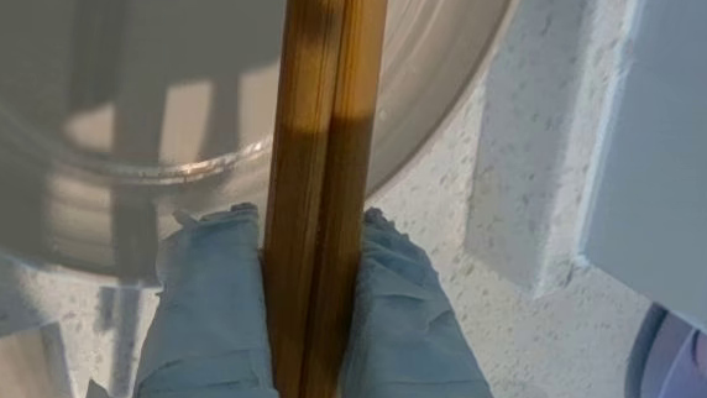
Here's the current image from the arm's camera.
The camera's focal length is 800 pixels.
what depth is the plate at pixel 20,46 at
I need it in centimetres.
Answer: roughly 21 centimetres
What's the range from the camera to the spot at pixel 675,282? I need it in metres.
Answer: roughly 0.29 metres
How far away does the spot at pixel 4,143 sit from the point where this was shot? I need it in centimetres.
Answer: roughly 21 centimetres
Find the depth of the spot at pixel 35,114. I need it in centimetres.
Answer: roughly 22 centimetres
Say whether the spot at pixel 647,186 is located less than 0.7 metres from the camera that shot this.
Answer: yes
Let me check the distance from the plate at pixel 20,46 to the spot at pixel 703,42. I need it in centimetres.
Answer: roughly 20 centimetres
